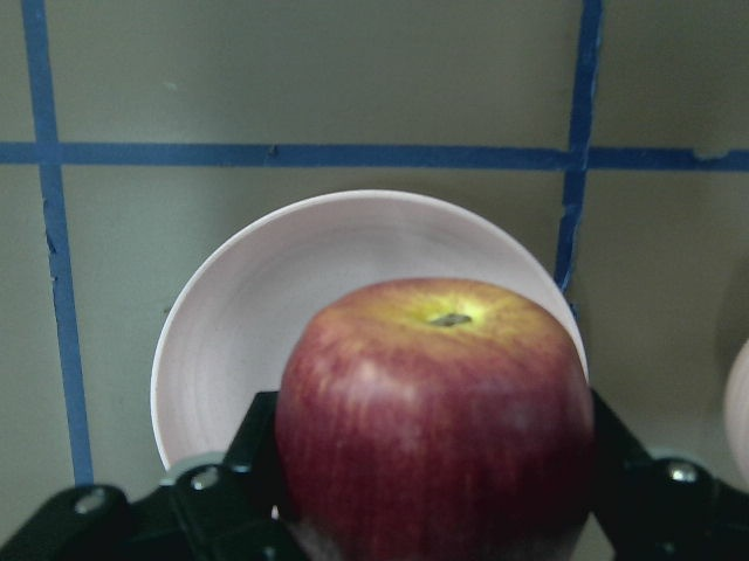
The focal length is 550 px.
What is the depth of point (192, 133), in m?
0.244
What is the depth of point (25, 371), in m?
0.268
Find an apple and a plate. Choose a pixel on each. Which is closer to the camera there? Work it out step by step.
Apple: at (435, 409), depth ≈ 10.8 cm
Plate: at (238, 318), depth ≈ 25.5 cm
Comparison: 10.8 < 25.5
Closer to the camera: apple
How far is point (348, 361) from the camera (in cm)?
11.7
